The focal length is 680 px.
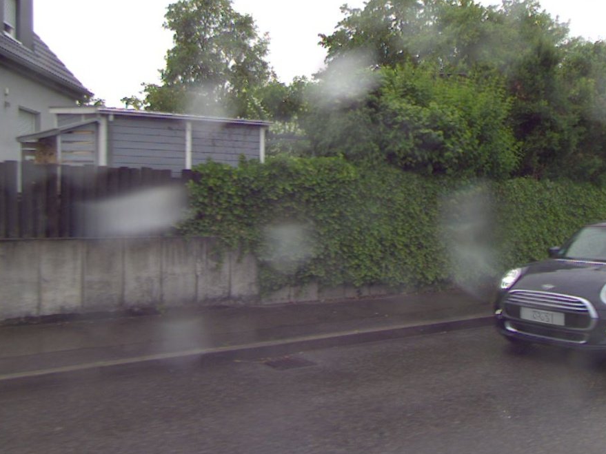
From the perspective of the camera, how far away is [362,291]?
10243 mm

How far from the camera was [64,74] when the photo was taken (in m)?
16.8

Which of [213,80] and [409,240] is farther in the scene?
[213,80]

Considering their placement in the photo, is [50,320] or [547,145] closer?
[50,320]

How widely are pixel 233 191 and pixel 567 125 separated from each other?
747 cm

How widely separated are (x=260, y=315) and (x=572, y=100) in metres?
8.21

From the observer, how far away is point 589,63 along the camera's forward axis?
14991mm

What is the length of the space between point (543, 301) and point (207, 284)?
161 inches

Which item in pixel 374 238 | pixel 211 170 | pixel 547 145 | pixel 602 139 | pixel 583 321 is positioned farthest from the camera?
pixel 602 139

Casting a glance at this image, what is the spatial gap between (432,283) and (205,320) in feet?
14.1

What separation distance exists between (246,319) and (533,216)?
6418 millimetres

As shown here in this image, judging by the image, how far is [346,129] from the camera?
10365 millimetres

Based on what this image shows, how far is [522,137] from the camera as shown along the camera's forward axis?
13137 mm

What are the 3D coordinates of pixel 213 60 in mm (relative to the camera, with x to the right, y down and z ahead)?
(-4436, -7892, 33262)

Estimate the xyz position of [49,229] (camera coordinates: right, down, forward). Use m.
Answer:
(-2.90, 0.02, 7.69)

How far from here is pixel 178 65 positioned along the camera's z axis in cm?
3400

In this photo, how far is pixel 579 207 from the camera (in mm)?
13993

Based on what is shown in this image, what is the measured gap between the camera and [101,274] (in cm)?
802

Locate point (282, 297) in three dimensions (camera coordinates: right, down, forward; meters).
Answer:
(-0.29, 0.93, 9.40)

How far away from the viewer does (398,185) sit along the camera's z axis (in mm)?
10610

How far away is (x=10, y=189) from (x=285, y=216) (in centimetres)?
357

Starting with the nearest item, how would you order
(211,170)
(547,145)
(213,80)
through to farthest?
(211,170) → (547,145) → (213,80)

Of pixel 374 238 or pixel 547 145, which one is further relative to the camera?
pixel 547 145
